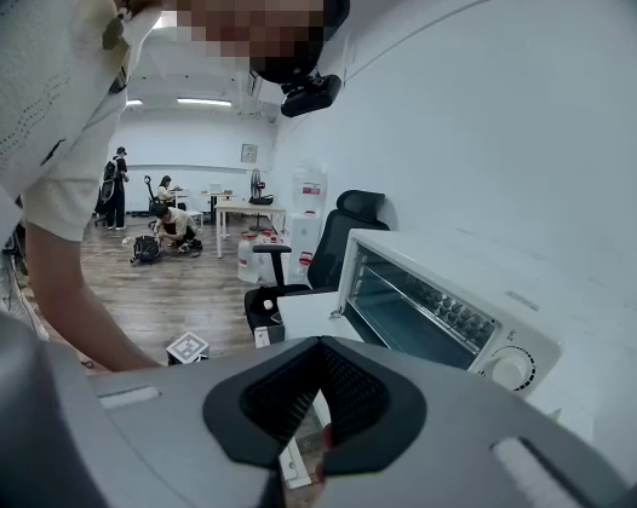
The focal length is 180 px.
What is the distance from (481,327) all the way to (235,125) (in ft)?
20.161

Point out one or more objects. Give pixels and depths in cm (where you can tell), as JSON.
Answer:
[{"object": "toaster oven", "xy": [471, 276], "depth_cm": 23.4}, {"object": "round knob", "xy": [515, 369]}]

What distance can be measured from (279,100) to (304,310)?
417.2 cm

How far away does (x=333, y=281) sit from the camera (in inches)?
42.91

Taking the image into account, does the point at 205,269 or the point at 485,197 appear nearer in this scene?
the point at 485,197

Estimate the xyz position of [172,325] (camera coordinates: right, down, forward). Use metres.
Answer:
(-1.215, 0.611, 1.249)

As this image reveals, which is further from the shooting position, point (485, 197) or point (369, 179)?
point (369, 179)

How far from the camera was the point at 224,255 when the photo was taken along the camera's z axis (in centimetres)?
266.4

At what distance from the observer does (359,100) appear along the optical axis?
1.098 meters

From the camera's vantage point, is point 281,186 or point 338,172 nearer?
point 338,172

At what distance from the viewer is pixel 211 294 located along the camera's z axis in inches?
68.97

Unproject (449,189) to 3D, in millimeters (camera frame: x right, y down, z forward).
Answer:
(519, -252, 598)

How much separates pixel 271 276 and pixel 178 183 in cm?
452.9

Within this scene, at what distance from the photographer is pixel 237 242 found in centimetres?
328.9

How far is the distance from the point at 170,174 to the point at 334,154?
17.089 feet

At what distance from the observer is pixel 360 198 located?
3.418ft

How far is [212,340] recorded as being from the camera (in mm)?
1228

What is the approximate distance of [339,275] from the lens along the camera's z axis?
3.477 ft
